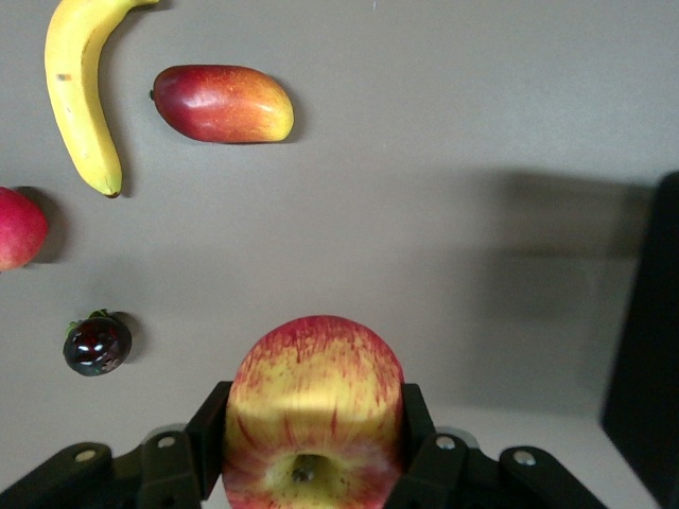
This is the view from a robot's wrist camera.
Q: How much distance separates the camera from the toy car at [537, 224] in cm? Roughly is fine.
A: toy car not found
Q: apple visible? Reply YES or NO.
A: YES
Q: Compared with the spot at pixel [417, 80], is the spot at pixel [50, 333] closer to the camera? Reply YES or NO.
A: NO
